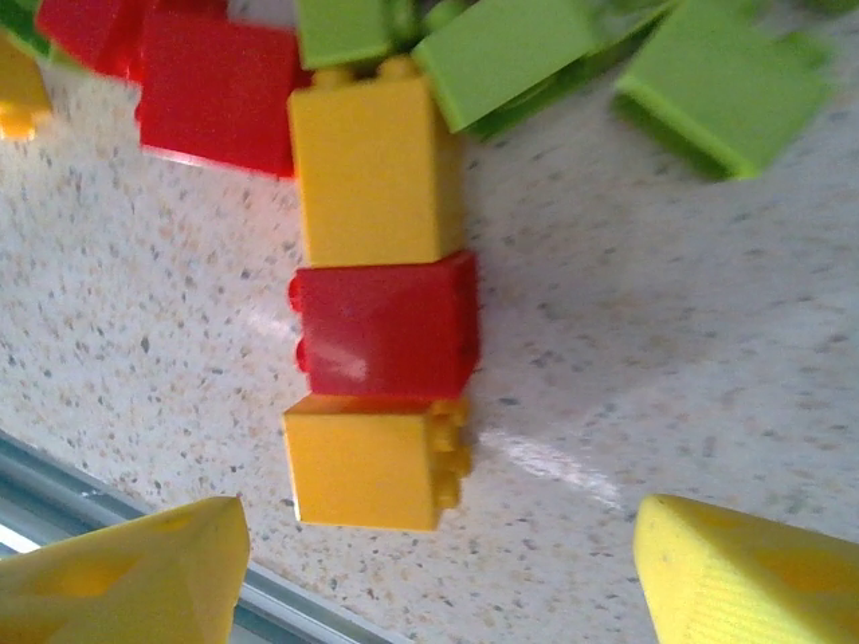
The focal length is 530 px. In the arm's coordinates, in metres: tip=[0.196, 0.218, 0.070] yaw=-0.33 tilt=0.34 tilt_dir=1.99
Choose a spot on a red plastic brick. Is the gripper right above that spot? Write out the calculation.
Red plastic brick: at (389, 329)
Spot straight below the gripper: (489, 402)
Gap right in the image ~ -0.018 m
Gap up in the image ~ 0.029 m
Image right, in the arm's axes = (cos(yaw), sin(yaw)) = (cos(-0.33), sin(-0.33)) = (0.946, -0.324)
Image up, in the arm's axes = (-sin(yaw), cos(yaw)) = (0.324, 0.946)
Move = gap right * image right + gap up * image up = -0.018 * (0.946, -0.324) + 0.029 * (0.324, 0.946) = (-0.008, 0.033) m
New position = tip + move = (0.196, 0.218) + (-0.008, 0.033) = (0.188, 0.251) m
Distance to move = sqrt((-0.008)**2 + 0.033**2) = 0.034 m
Lined up (within 0.02 m)? 0.034 >= 0.02, so no
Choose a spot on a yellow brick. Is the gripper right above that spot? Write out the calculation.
Yellow brick: at (373, 146)
Spot straight below the gripper: (489, 402)
Gap right in the image ~ -0.021 m
Gap up in the image ~ 0.068 m
Image right, in the arm's axes = (cos(yaw), sin(yaw)) = (cos(-0.33), sin(-0.33)) = (0.946, -0.324)
Image up, in the arm's axes = (-sin(yaw), cos(yaw)) = (0.324, 0.946)
Move = gap right * image right + gap up * image up = -0.021 * (0.946, -0.324) + 0.068 * (0.324, 0.946) = (0.002, 0.071) m
New position = tip + move = (0.196, 0.218) + (0.002, 0.071) = (0.198, 0.289) m
Distance to move = sqrt(0.002**2 + 0.071**2) = 0.071 m
Lined up (within 0.02 m)? 0.071 >= 0.02, so no
